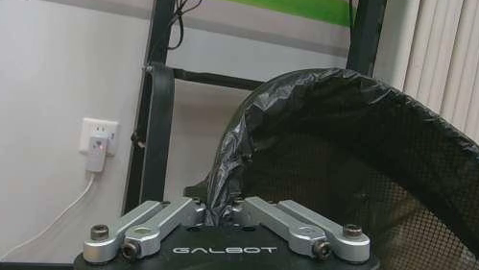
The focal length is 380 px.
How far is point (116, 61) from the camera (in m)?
0.917
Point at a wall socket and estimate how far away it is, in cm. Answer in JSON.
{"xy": [90, 125], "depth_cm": 91.6}
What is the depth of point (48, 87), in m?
0.886
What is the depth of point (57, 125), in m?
0.902
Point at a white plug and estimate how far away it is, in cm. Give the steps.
Position in the image: (97, 151)
Opposite edges: (94, 171), (99, 133)
Apparent span = √((99 − 94)² + (171 − 133)²) = 38 px
True span ≈ 9.1 cm
Distance = focal length × true span ÷ apparent span = 380 × 9.1 ÷ 38 = 91.0 cm
